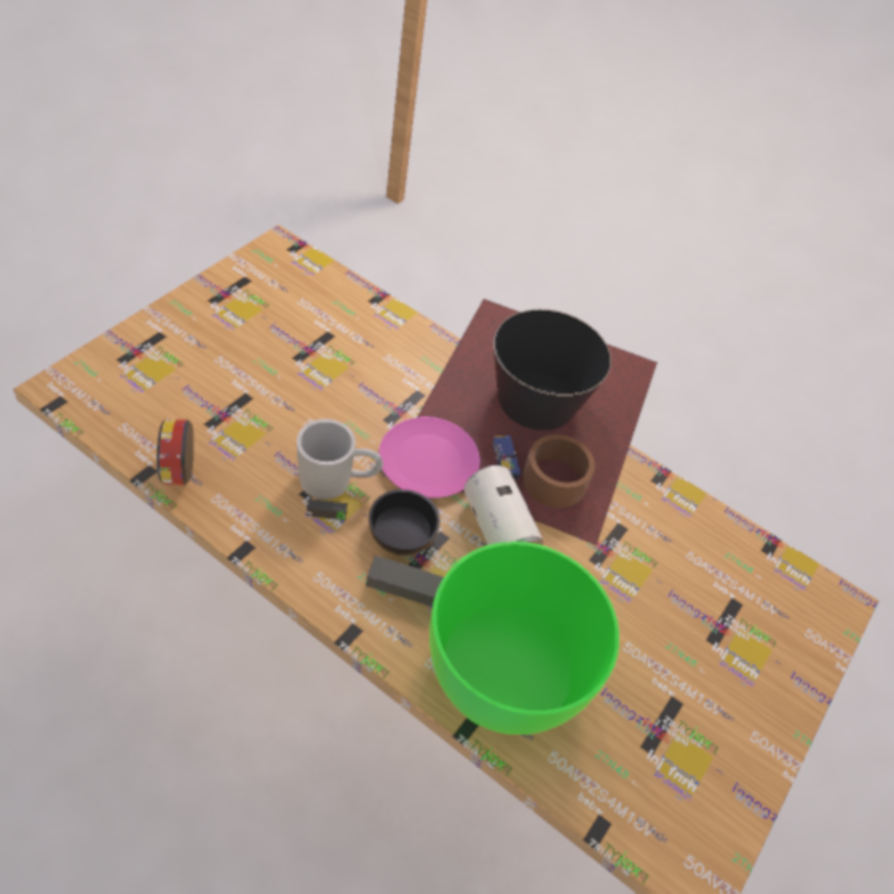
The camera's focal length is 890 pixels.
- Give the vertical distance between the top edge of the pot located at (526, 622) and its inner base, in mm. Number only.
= 112
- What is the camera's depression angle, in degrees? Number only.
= 51
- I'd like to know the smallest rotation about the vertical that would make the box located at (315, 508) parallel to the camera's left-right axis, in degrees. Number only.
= 3
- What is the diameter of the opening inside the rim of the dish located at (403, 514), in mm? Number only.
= 85
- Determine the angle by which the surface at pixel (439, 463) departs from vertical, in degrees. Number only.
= 90
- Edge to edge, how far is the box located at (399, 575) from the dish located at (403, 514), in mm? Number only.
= 16
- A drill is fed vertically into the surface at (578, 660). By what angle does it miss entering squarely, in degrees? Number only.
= 67
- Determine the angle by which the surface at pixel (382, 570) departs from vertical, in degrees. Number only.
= 89
